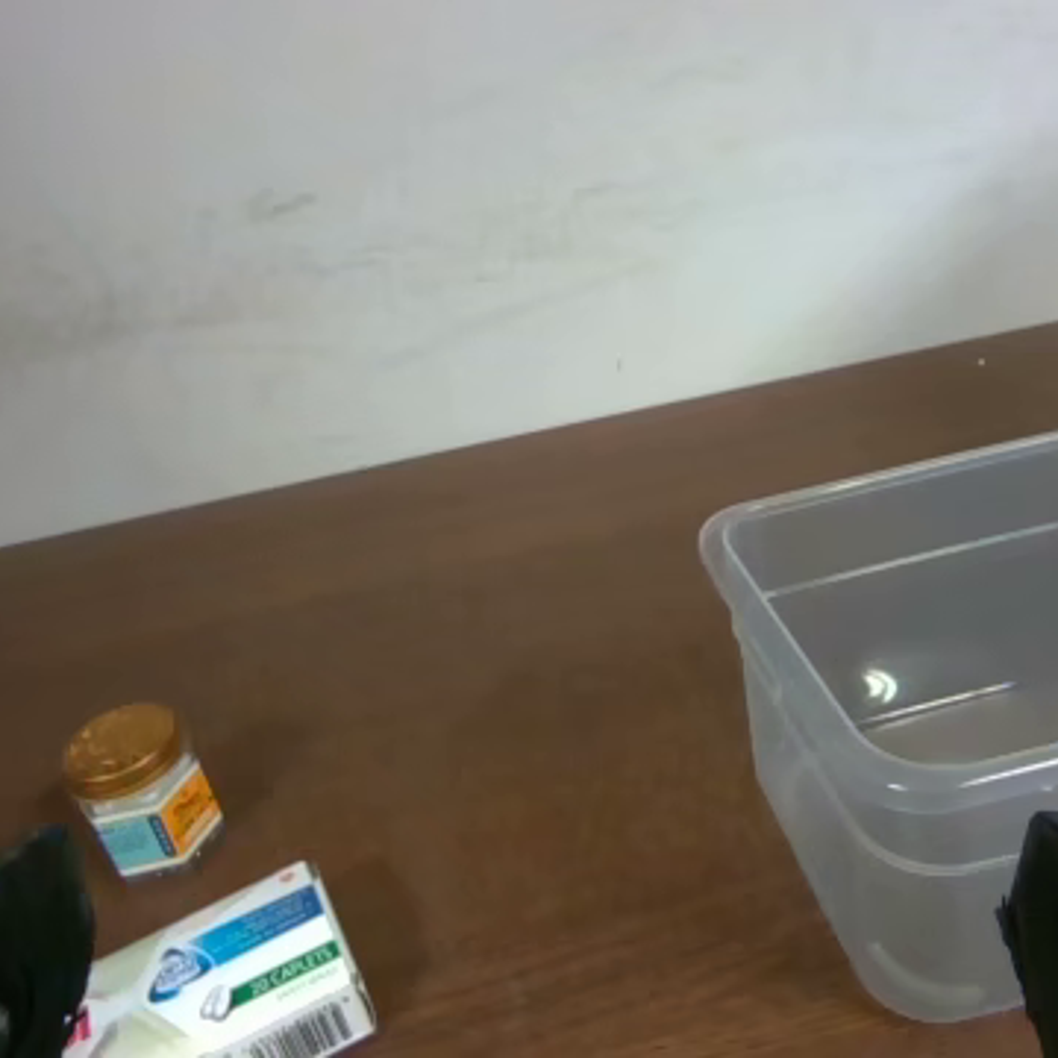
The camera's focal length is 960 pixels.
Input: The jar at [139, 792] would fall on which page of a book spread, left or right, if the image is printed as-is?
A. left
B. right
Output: A
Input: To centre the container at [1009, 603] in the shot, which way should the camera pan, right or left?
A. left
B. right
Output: B
